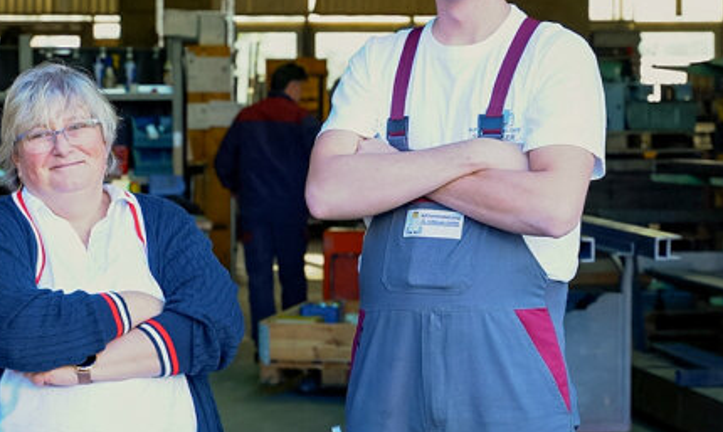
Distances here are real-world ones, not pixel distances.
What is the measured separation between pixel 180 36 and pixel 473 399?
7.58 m

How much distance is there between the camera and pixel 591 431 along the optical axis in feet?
16.3

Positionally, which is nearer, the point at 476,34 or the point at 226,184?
the point at 476,34

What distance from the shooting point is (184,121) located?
8.86 m

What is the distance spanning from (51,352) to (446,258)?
61 cm

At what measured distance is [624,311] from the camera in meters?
4.97

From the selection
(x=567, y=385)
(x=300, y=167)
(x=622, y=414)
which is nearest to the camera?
(x=567, y=385)

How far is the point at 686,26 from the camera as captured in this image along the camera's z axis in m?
18.5

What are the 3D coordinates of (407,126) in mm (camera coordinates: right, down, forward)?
(73, -141, 2133)

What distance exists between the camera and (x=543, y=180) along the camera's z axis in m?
2.01

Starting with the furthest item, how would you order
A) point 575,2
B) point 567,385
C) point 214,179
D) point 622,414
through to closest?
point 575,2 → point 214,179 → point 622,414 → point 567,385

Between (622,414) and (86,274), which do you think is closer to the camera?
(86,274)

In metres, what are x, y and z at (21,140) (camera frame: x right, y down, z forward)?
(-0.56, -0.12, 2.18)

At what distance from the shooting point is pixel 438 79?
6.93 feet

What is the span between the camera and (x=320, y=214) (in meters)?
2.20

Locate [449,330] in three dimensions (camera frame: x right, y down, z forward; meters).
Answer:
(0.13, 0.17, 1.99)

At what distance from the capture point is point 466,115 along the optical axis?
2091 mm

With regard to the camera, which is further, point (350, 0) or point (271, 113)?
point (350, 0)

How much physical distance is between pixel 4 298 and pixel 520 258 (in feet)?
2.56

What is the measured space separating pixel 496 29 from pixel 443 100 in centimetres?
14

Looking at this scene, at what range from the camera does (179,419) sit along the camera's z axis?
217cm

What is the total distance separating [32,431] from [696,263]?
504 cm

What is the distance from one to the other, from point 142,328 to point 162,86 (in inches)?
258
